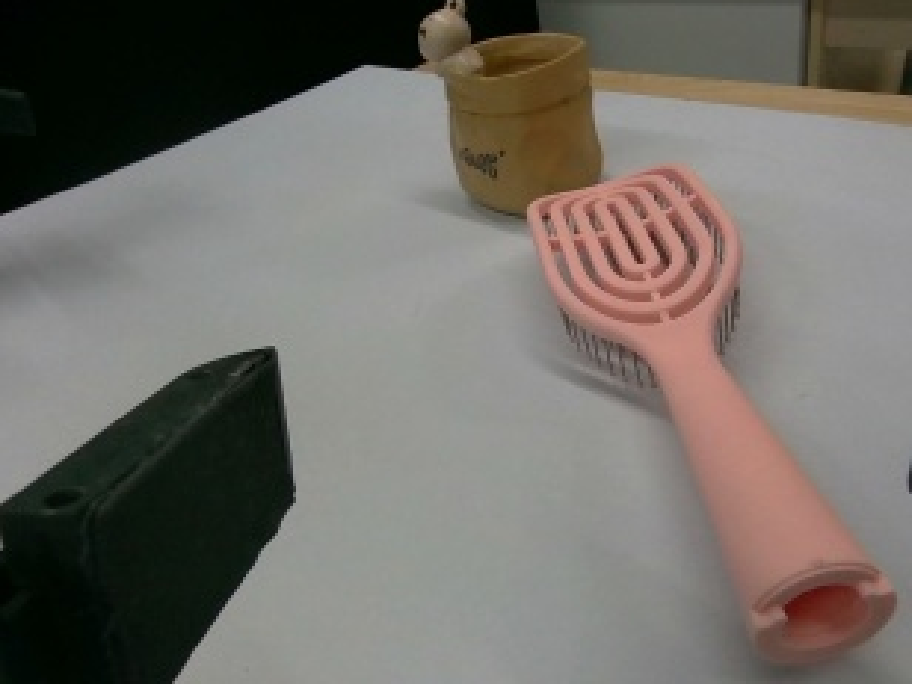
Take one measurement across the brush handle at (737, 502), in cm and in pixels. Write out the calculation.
Physical size ≈ 7.0 cm
Opposite edges: (673, 417), (846, 646)
Apparent size = √((846 − 673)² + (646 − 417)²) = 287 px
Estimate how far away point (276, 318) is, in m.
0.31
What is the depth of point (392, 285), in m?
0.32
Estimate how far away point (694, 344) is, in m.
0.21
